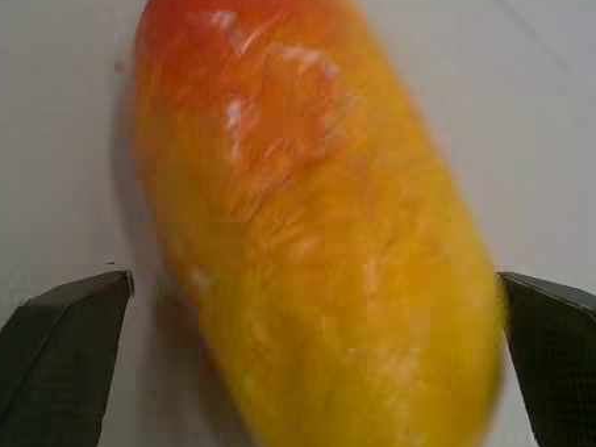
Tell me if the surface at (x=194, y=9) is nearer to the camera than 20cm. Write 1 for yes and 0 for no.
1

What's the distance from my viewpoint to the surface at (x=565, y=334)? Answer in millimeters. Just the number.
77

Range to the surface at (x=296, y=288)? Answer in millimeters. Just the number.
72

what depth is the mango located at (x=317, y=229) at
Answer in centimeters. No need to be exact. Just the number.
7

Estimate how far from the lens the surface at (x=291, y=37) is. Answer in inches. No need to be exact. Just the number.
3

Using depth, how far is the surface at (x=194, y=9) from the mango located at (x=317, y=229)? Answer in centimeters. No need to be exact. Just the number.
4

